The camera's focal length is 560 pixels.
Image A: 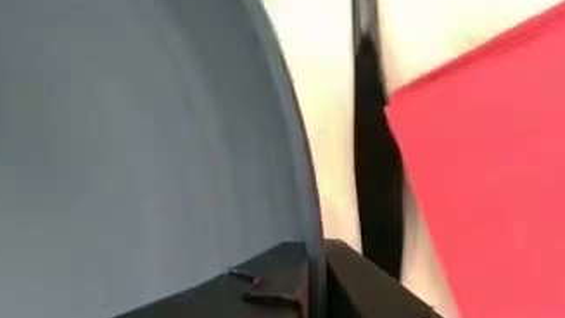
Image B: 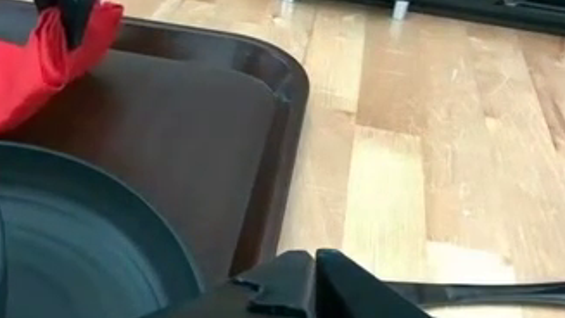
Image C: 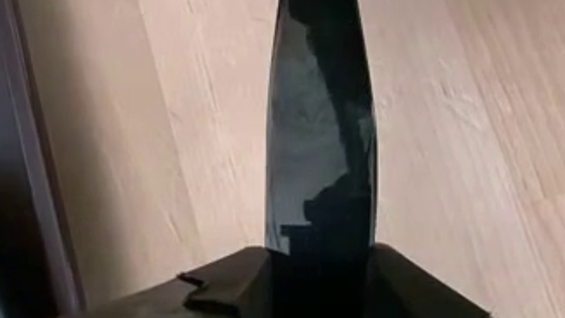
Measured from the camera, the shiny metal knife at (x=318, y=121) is 9.4 cm away.
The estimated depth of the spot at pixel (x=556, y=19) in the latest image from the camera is 15.6 cm.
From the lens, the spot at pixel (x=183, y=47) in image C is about 19.0 cm away.
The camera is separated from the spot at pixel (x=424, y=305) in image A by 8.0 cm.
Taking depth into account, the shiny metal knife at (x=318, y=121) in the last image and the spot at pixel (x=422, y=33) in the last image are 8.5 cm apart.
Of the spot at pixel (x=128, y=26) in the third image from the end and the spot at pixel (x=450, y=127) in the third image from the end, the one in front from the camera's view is the spot at pixel (x=128, y=26) in the third image from the end.
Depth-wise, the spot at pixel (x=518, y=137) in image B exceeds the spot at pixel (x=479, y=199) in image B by 5.8 cm.
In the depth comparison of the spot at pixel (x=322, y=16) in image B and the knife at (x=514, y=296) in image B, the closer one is the knife at (x=514, y=296) in image B.
